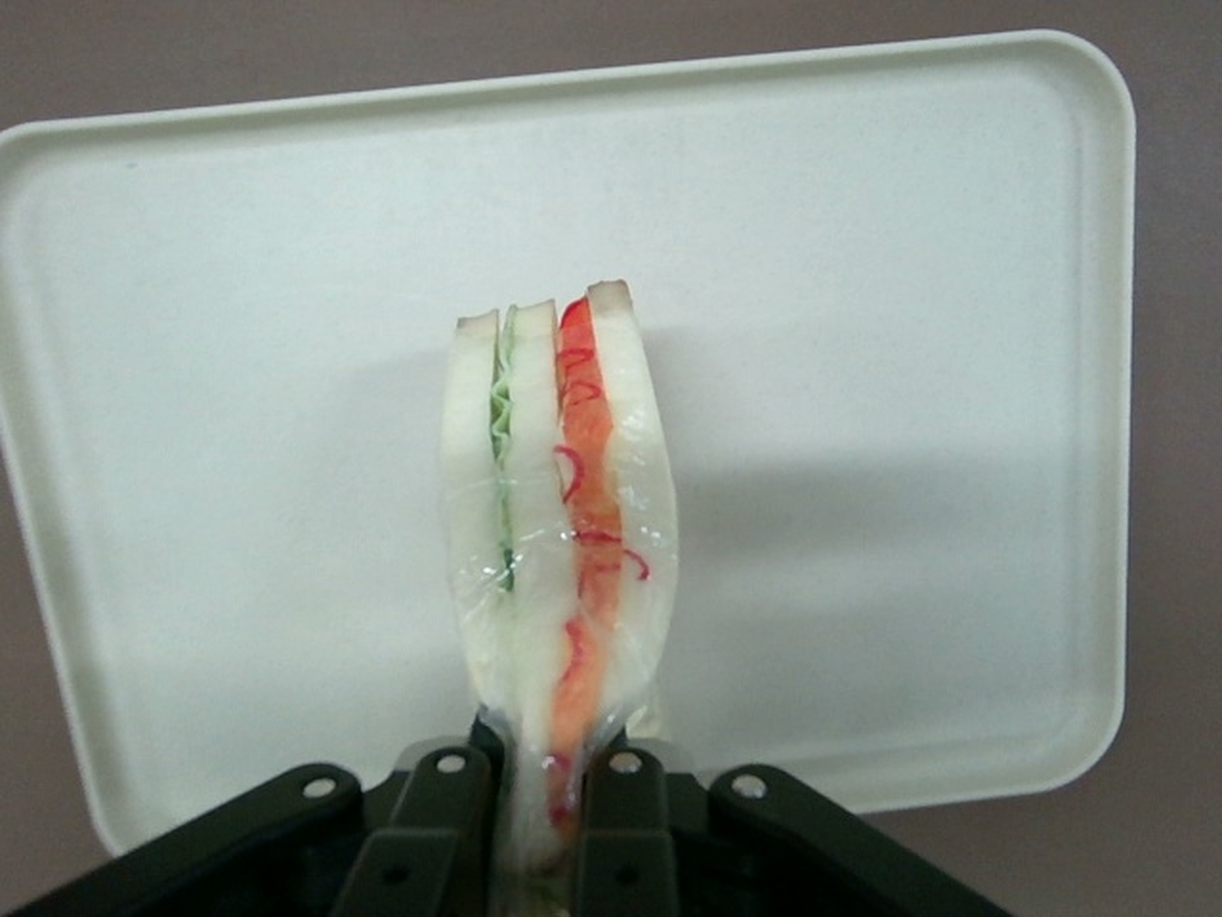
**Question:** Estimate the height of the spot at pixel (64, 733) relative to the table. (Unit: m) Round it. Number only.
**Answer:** 0.00

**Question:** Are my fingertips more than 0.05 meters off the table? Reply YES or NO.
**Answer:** YES

